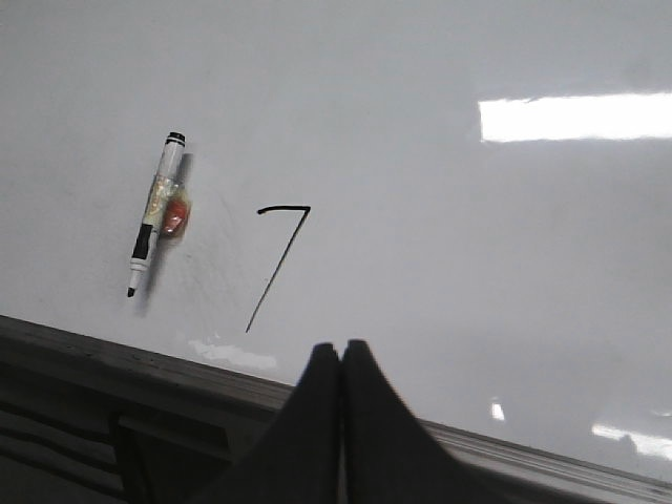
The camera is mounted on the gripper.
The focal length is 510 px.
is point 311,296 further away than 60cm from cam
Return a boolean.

false

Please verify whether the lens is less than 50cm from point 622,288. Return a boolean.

true

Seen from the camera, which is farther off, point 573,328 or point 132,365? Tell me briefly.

Farther: point 132,365

